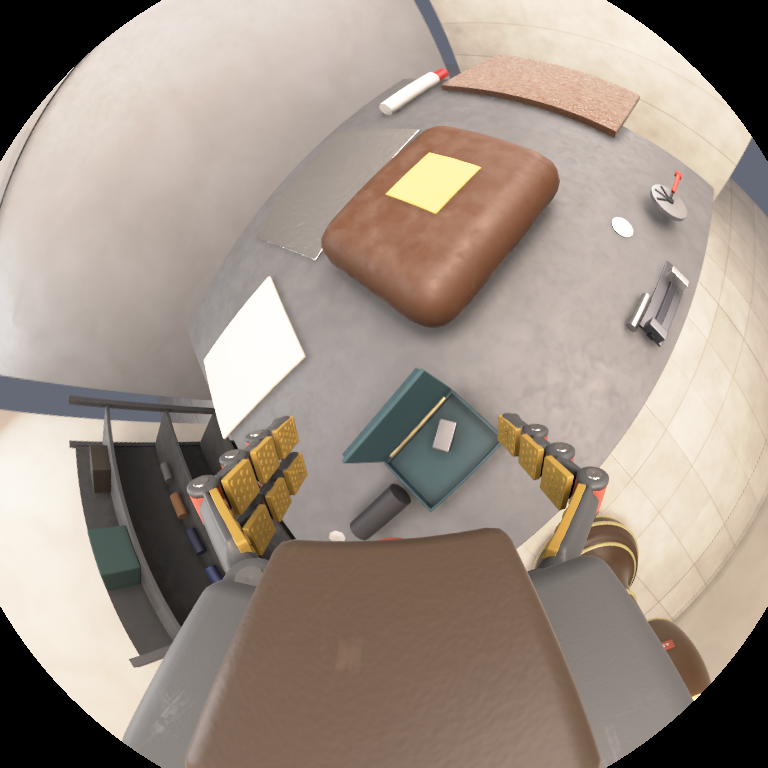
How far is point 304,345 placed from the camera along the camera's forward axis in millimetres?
692

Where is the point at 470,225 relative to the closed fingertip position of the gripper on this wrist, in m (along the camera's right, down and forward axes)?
(0.141, -0.311, 0.228)

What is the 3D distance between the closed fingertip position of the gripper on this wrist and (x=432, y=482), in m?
0.388

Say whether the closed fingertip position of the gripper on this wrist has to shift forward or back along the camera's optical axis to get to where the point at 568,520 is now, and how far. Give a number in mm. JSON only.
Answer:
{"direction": "back", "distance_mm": 101}

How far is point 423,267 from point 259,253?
2.476 ft

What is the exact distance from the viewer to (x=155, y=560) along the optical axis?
0.696 m

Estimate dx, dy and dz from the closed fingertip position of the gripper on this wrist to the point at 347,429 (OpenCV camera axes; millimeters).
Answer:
(-94, 70, 443)

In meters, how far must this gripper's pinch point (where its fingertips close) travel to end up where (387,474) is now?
0.422

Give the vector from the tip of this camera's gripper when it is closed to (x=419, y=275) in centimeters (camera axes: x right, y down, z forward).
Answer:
(5.0, -21.7, 25.6)

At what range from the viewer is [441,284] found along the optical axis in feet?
1.359

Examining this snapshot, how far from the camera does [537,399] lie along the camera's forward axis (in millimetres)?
447

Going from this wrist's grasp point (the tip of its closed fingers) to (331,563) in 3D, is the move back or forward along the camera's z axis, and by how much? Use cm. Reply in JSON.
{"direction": "back", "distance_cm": 13.9}

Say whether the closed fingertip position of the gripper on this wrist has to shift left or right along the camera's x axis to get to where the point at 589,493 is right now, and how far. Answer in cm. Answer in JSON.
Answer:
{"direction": "right", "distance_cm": 6.6}

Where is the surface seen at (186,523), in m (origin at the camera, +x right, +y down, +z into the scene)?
(-0.988, 0.698, 0.951)

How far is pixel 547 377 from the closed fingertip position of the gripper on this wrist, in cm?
41.2

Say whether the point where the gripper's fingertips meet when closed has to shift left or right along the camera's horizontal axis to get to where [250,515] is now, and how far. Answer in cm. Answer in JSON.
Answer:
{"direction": "left", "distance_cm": 7.2}

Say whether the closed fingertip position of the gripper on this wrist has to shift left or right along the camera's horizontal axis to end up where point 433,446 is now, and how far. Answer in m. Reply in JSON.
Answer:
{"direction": "right", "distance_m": 0.084}

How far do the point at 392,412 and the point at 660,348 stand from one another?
1.871 ft

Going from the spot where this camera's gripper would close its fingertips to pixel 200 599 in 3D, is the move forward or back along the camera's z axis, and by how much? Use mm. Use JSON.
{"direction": "back", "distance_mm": 131}

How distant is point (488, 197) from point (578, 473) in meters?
0.492
